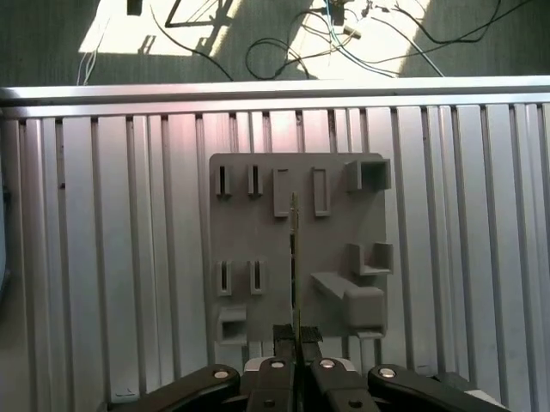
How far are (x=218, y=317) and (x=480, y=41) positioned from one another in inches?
60.31

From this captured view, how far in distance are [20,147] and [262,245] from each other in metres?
0.299

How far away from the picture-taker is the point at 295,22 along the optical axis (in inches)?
50.09

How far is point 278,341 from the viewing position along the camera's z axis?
0.145 meters

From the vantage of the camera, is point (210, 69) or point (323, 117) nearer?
point (323, 117)

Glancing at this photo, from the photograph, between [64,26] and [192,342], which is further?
[64,26]

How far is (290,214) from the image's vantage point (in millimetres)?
390

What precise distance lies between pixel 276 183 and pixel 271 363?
11.12 inches

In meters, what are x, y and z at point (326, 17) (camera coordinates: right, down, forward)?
(0.200, -0.736, 1.283)

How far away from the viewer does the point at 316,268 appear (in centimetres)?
39.9

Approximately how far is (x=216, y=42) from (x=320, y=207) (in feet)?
3.565

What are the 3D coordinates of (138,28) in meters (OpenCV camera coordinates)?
(-0.489, -0.663, 1.224)

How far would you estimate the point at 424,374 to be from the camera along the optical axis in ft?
1.349

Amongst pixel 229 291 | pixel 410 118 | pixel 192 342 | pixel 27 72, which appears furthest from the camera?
pixel 27 72

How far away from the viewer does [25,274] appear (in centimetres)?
37.9

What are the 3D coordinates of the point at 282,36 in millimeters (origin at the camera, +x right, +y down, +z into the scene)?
(33, -654, 1267)

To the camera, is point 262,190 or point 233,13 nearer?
point 262,190

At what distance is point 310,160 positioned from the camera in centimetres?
40.2

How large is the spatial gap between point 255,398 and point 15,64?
153.1cm

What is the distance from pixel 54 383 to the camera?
14.89 inches

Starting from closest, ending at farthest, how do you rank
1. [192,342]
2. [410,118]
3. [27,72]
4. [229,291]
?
[229,291] → [192,342] → [410,118] → [27,72]

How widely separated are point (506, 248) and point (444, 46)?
1.201 meters

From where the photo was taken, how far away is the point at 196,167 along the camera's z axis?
39.9 cm
